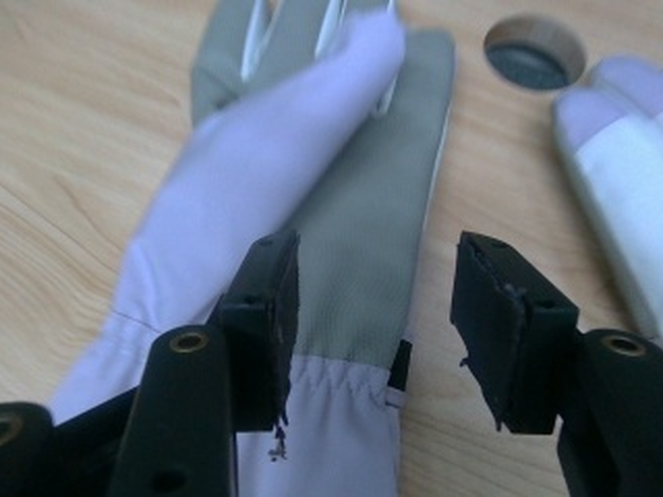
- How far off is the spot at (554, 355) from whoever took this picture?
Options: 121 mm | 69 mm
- 69 mm
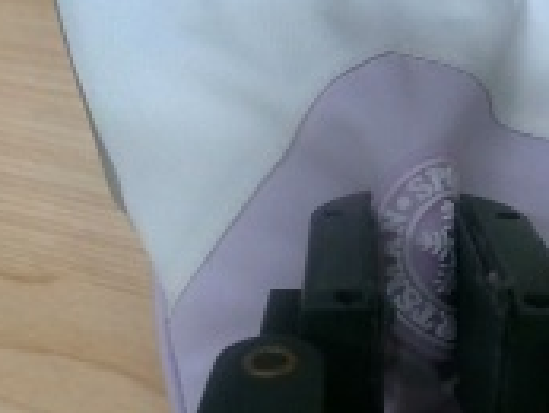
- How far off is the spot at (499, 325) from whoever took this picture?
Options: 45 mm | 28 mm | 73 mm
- 73 mm
